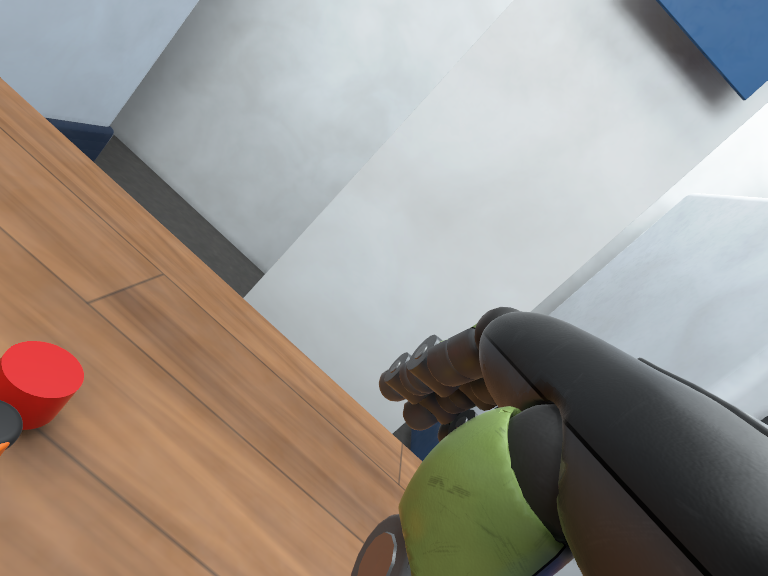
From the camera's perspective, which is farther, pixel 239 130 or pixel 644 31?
pixel 239 130

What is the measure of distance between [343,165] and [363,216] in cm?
171.0

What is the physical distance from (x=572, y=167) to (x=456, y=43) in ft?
5.929

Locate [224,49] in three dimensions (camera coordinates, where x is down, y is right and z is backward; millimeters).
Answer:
(-1345, -899, -2580)

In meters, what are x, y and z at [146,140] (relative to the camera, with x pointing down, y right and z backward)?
(-0.884, -1.423, -2.742)

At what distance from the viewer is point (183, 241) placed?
242.5 cm

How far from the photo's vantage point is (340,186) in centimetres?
270.7

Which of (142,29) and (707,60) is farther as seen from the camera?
(142,29)

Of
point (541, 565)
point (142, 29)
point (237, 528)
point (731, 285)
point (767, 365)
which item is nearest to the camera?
point (541, 565)

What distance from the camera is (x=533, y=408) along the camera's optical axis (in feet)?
0.296

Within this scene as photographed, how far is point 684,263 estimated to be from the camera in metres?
1.866

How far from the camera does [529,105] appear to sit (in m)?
0.979

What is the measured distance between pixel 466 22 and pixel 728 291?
72.18 inches

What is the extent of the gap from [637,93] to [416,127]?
1.522 feet

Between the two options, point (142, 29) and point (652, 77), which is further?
point (142, 29)

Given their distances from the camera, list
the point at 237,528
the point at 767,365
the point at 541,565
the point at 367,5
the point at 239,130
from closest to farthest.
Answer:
1. the point at 541,565
2. the point at 237,528
3. the point at 767,365
4. the point at 367,5
5. the point at 239,130

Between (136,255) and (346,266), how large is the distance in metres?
0.626

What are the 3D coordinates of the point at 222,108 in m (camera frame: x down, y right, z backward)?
(-1.043, -0.938, -2.658)

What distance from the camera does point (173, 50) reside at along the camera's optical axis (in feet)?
8.546

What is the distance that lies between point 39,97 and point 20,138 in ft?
4.971

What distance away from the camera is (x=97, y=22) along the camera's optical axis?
63.03 inches

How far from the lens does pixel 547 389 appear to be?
3.56 inches

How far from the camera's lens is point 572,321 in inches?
87.93
